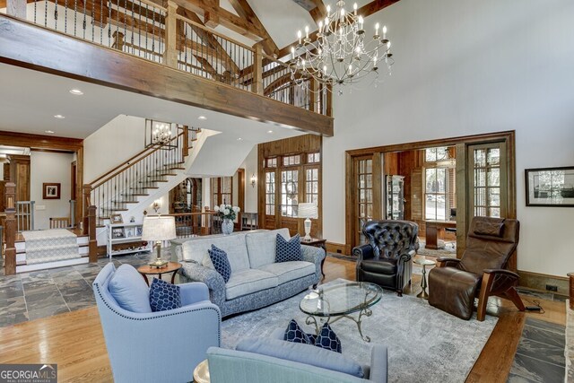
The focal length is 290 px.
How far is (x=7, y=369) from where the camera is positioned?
91.0 inches

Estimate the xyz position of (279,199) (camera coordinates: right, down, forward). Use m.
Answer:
(-0.24, 0.26, 9.25)

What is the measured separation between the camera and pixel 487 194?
15.9 ft

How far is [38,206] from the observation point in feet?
26.0

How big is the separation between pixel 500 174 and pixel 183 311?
16.6 feet

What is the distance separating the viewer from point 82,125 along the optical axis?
578 cm

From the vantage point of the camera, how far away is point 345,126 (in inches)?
262

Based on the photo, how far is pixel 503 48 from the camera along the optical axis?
15.2 ft

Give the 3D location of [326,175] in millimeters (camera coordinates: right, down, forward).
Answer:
(948, -392, 7086)

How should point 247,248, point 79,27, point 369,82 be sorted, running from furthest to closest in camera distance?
point 79,27
point 369,82
point 247,248

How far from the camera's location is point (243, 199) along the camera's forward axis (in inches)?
422

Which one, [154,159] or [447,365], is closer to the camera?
[447,365]

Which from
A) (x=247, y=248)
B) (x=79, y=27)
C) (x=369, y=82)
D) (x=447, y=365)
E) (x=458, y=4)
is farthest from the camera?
(x=79, y=27)

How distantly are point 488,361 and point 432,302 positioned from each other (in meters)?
1.11

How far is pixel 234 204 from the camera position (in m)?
11.3

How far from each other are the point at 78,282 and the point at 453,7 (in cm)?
782

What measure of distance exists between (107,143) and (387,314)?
831 cm

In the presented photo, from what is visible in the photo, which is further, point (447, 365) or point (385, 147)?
point (385, 147)

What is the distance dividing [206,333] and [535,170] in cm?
498

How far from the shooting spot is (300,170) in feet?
28.5

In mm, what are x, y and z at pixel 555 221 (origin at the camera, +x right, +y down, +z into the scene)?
(3868, 426, 4199)

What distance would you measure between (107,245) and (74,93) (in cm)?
368

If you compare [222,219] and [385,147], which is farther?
[385,147]
